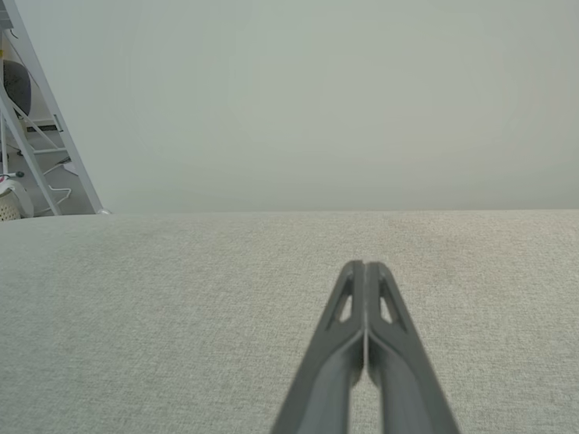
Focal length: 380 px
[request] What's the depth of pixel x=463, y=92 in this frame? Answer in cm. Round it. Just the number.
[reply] 51
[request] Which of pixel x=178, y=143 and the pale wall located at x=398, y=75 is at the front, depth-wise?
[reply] pale wall located at x=398, y=75
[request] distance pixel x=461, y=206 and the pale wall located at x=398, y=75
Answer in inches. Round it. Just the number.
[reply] 9
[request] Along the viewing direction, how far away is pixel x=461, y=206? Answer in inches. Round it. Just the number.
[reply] 23
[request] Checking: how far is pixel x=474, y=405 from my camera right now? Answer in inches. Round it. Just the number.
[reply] 8
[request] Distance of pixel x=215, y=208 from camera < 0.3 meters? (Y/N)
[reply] N
